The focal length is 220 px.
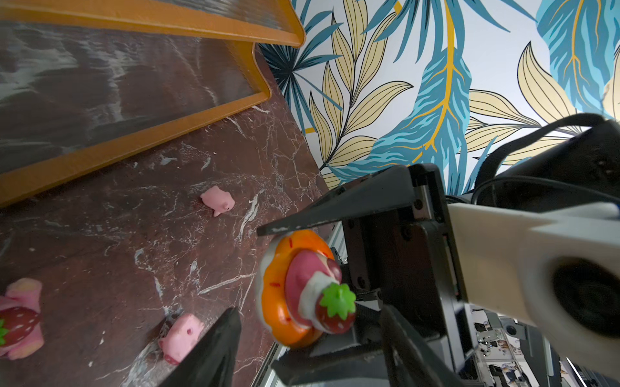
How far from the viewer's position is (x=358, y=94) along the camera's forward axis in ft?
2.114

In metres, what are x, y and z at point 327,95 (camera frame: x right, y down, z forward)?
(0.058, -0.285, 0.678)

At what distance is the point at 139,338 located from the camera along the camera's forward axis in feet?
0.714

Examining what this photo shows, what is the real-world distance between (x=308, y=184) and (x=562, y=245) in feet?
1.867

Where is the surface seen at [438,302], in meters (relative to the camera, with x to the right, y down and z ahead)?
(0.065, 0.052, 0.109)

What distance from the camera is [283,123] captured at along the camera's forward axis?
62.9 cm

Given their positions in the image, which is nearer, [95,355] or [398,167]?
[398,167]

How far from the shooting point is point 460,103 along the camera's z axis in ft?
1.857

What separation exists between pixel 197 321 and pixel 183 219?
0.122 meters

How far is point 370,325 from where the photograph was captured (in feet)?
0.419

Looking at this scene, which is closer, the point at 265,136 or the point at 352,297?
the point at 352,297

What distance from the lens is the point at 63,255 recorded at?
195 mm

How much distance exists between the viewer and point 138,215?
252mm

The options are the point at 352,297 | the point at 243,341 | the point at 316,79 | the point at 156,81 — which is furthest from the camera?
the point at 316,79

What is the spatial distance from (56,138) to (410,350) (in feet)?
1.095

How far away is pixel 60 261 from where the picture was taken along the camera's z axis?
0.192 meters

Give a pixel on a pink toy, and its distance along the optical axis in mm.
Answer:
(302,288), 93 mm

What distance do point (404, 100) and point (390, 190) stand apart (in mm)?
598
